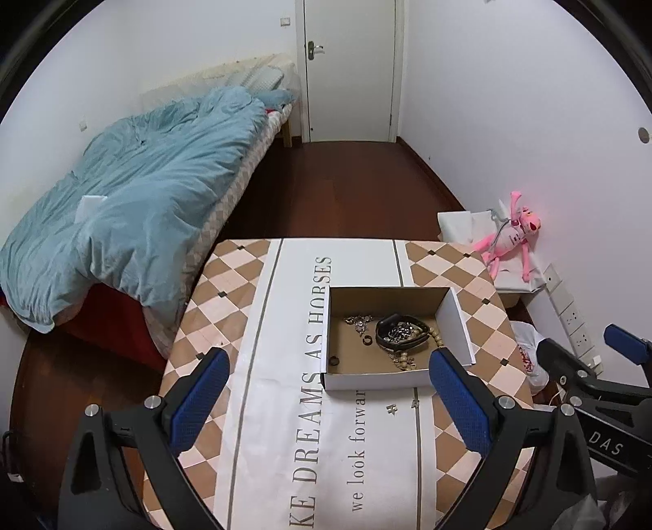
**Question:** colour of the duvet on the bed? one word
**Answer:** blue

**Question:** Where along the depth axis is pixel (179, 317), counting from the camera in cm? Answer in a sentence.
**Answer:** The depth is 42.0 cm.

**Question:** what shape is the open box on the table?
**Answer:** rectangular, with low sides

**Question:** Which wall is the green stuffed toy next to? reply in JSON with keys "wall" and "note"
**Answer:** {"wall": "right", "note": "the stuffed toy is pink, not green"}

